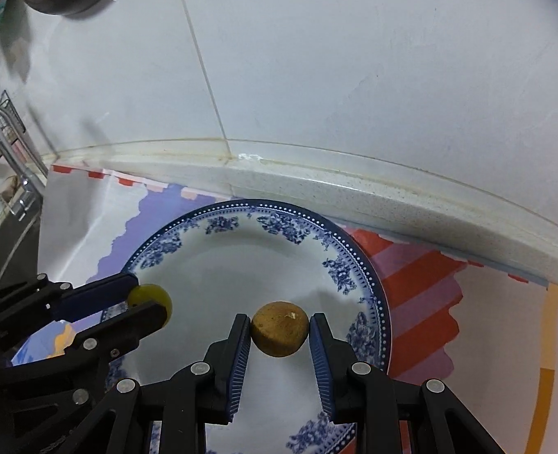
Of the point at (111, 80) and the point at (420, 115), the shallower in depth is the point at (420, 115).
Of the point at (450, 228) and the point at (340, 221), the shallower in depth is the point at (450, 228).
Of the point at (346, 117) and the point at (133, 186), the shallower in depth is the point at (346, 117).
The point at (266, 356) is at a depth of 0.14 m.
